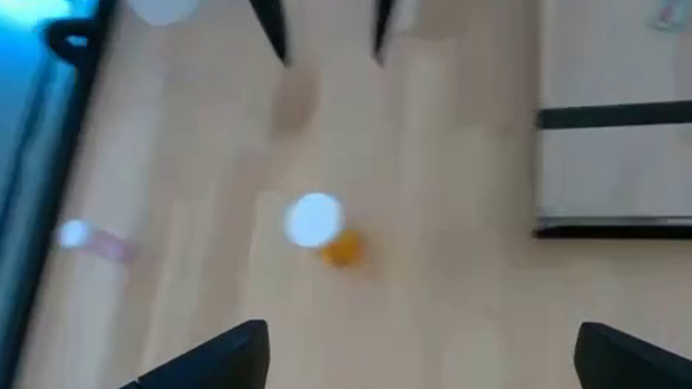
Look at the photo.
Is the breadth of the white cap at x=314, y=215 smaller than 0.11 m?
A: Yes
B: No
A
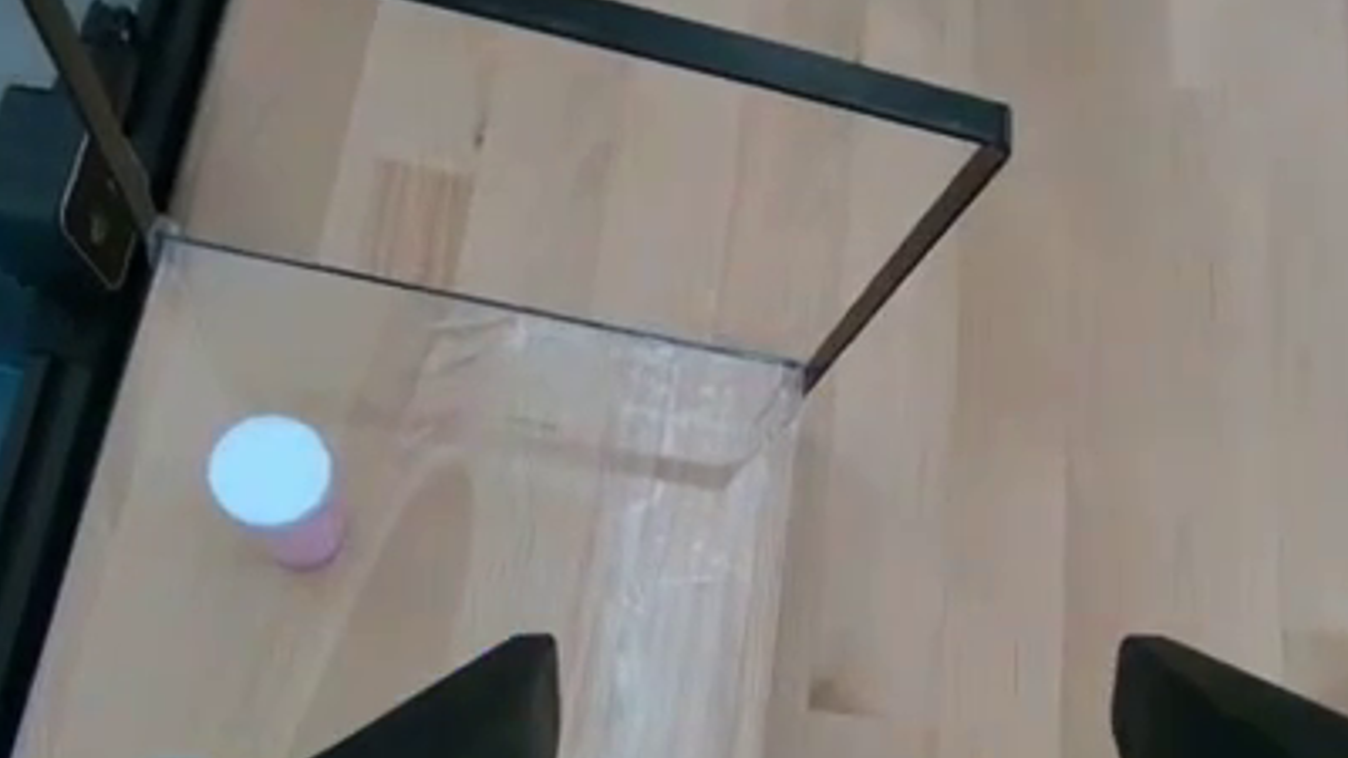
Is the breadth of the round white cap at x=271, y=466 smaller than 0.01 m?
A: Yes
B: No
B
